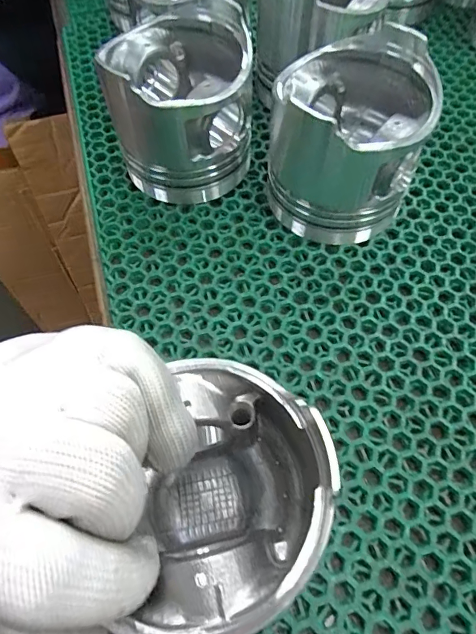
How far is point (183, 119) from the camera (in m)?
0.243
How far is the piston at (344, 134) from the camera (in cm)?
26.3
